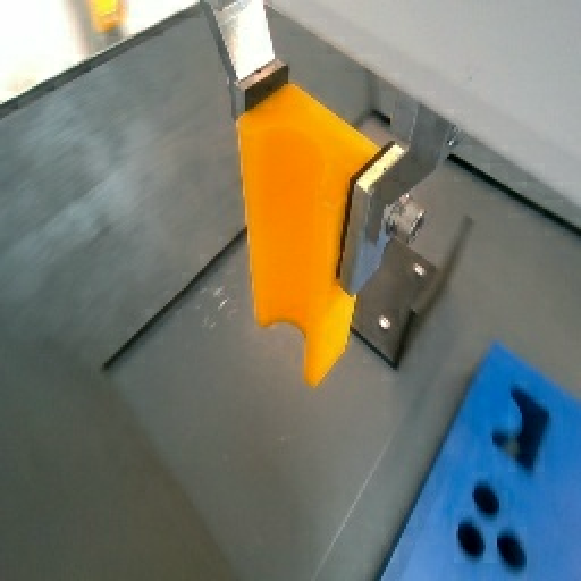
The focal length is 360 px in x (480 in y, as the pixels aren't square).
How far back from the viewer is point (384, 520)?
29.8 cm

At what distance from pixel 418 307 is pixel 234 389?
0.186 meters

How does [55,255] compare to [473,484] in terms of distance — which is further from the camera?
[55,255]

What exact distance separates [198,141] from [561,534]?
0.437m

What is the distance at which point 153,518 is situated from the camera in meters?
0.268

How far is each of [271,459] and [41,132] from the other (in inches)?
12.83

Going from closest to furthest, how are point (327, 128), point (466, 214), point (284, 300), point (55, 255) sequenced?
point (327, 128) → point (284, 300) → point (55, 255) → point (466, 214)

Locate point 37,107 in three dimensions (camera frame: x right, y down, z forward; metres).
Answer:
(-0.242, -0.137, 0.346)

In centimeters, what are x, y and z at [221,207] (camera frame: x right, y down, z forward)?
(-7.7, -7.9, 43.8)

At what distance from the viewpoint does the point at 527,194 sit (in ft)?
1.553

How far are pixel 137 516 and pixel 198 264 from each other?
0.218m

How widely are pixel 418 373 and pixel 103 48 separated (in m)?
0.465

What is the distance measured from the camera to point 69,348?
1.140 ft

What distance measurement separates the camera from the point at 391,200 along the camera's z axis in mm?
103

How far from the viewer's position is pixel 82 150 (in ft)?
1.195

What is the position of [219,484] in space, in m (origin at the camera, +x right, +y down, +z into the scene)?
(-0.057, 0.128, 0.314)

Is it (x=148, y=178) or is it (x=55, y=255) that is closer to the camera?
(x=55, y=255)

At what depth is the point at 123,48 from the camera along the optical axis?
1.311 feet

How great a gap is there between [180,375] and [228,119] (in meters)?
0.248

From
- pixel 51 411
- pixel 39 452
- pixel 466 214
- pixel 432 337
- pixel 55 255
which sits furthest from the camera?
pixel 466 214

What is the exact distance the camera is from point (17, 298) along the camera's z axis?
32.8 cm

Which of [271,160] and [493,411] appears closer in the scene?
[271,160]

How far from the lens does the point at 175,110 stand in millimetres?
417
